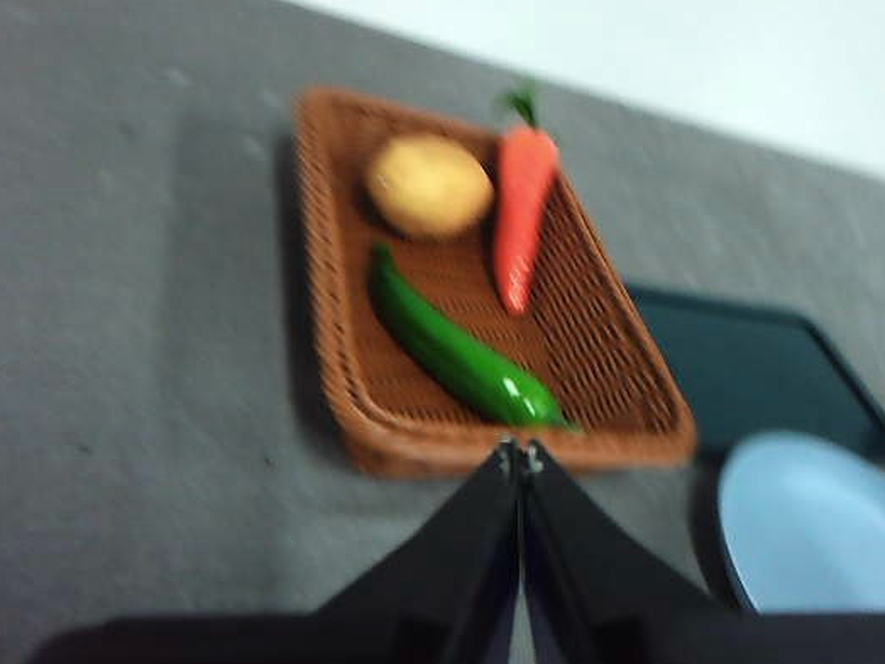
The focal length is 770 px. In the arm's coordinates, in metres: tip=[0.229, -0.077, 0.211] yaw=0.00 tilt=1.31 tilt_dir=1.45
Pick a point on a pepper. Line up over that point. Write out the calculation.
Pepper: at (457, 353)
Going straight down, the gripper lands: below the image
Gap right in the image ≈ 0.034 m
Gap up in the image ≈ 0.212 m
Image right, in the arm's axes = (cos(yaw), sin(yaw)) = (cos(0.00), sin(0.00)) = (1.000, 0.000)
Image up, in the arm's axes = (-sin(yaw), cos(yaw)) = (0.000, 1.000)
Move = gap right × image right + gap up × image up = 0.034 × (1.000, 0.000) + 0.212 × (0.000, 1.000) = (0.034, 0.212) m
New position = tip + move = (0.229, -0.077) + (0.034, 0.212) = (0.263, 0.135) m
Length of the move = √(0.034² + 0.212²) = 0.215 m
Lined up already (within 0.02 m)? 0.215 ≥ 0.02, so no
